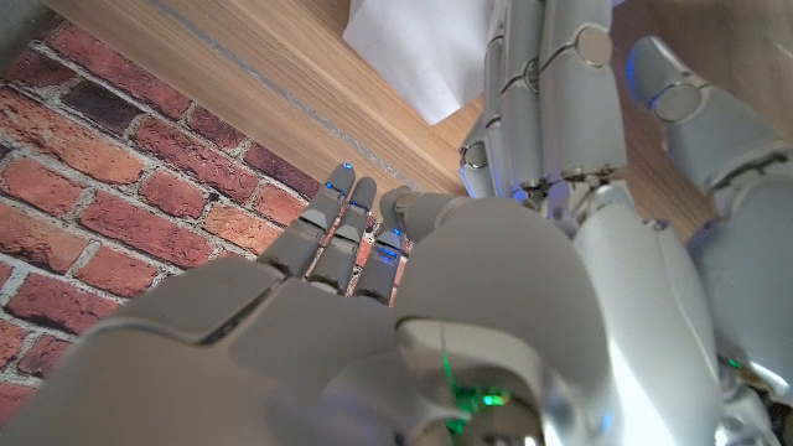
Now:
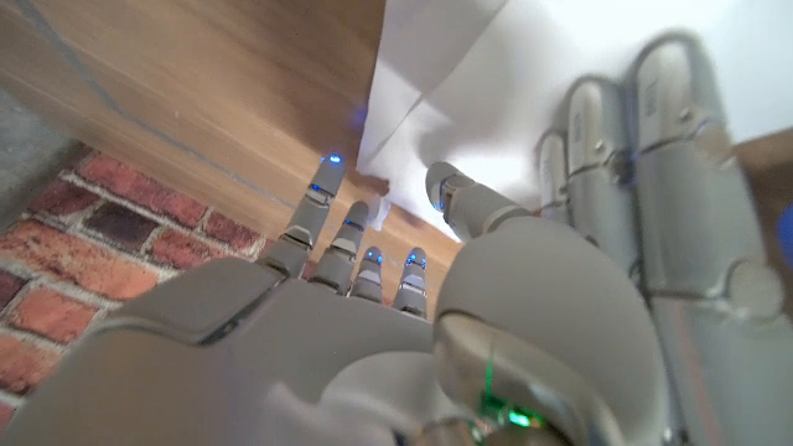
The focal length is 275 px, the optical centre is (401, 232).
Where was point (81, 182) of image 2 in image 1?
[54, 55]
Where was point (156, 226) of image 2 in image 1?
[138, 112]
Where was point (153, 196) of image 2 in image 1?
[133, 81]
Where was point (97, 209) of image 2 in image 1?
[74, 87]
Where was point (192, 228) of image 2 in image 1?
[176, 120]
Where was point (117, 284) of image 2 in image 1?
[101, 165]
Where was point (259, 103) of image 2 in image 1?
out of view
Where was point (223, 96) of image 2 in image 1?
out of view
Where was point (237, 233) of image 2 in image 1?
[222, 131]
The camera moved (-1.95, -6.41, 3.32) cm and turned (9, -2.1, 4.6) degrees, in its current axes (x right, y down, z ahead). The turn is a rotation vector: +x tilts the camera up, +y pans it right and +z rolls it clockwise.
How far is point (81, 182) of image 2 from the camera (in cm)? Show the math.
Match in image 1: (54, 55)
Lens distortion: small, but non-square pixels can throw off triangulation
Depth ≈ 43.9 cm
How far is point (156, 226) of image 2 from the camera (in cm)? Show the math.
Match in image 1: (138, 112)
Lens distortion: small, but non-square pixels can throw off triangulation
Depth ≈ 46.1 cm
